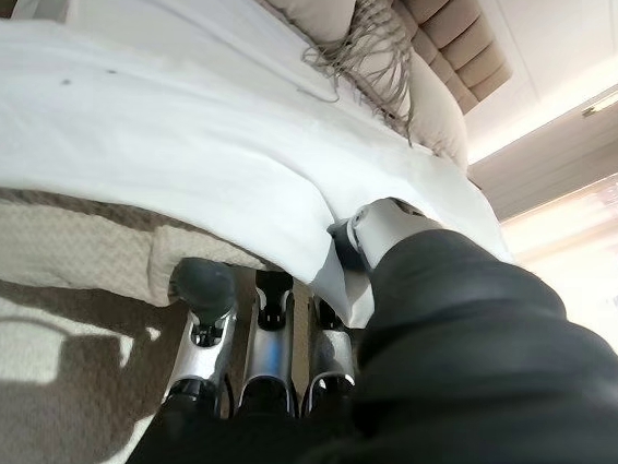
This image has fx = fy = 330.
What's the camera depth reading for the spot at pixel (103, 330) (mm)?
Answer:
231 millimeters
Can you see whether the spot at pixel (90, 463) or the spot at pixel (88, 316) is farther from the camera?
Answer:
the spot at pixel (88, 316)
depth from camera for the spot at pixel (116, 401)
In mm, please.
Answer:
219 millimeters
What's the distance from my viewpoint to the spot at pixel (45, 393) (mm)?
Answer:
201 millimeters
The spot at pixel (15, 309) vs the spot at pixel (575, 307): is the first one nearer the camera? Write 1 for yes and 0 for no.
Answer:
1
